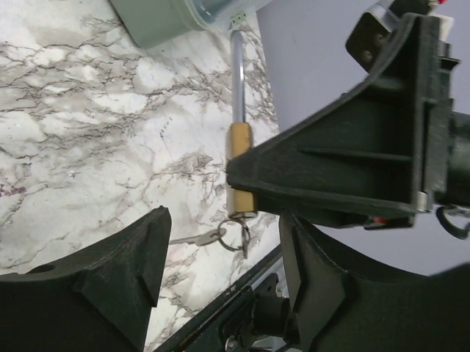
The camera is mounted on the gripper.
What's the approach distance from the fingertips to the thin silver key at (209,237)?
~0.128 m.
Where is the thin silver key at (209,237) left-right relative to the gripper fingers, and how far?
Left: 0.035 m.
